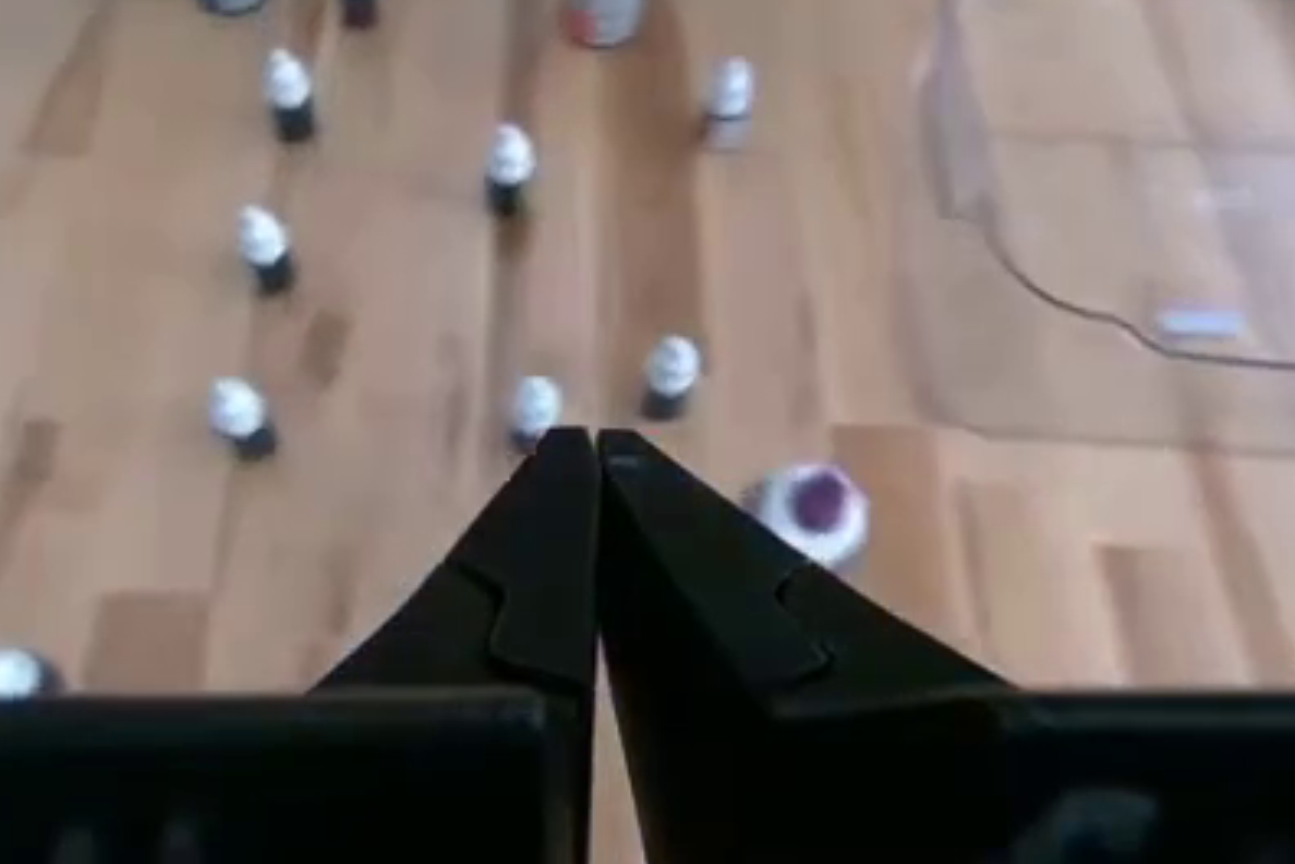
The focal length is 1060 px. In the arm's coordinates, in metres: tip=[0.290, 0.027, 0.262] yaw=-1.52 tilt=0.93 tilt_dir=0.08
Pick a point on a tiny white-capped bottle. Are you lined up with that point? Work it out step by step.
Tiny white-capped bottle: pixel (263, 237)
Going straight down, the gripper lands at: (558, 804)
Gap right in the image ≈ -0.107 m
Gap up in the image ≈ 0.190 m
Image right, in the arm's axes = (cos(yaw), sin(yaw)) = (cos(-1.52), sin(-1.52)) = (0.051, -0.999)
Image up, in the arm's axes = (-sin(yaw), cos(yaw)) = (0.999, 0.051)
Move = gap right * image right + gap up * image up = -0.107 * (0.051, -0.999) + 0.190 * (0.999, 0.051) = (0.184, 0.117) m
Goal = tip + move = (0.290, 0.027) + (0.184, 0.117) = (0.474, 0.144) m
Length of the move = sqrt(0.184^2 + 0.117^2) = 0.218 m
Lined up (within 0.02 m)? 0.218 >= 0.02, so no
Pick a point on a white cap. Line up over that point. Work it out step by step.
White cap: pixel (233, 397)
Going straight down, the gripper lands at: (558, 804)
Gap right in the image ≈ -0.108 m
Gap up in the image ≈ 0.121 m
Image right, in the arm's axes = (cos(yaw), sin(yaw)) = (cos(-1.52), sin(-1.52)) = (0.051, -0.999)
Image up, in the arm's axes = (-sin(yaw), cos(yaw)) = (0.999, 0.051)
Move = gap right * image right + gap up * image up = -0.108 * (0.051, -0.999) + 0.121 * (0.999, 0.051) = (0.115, 0.114) m
Goal = tip + move = (0.290, 0.027) + (0.115, 0.114) = (0.405, 0.141) m
Length of the move = sqrt(0.115^2 + 0.114^2) = 0.162 m
Lined up before the move (within 0.02 m)? 0.162 >= 0.02, so no
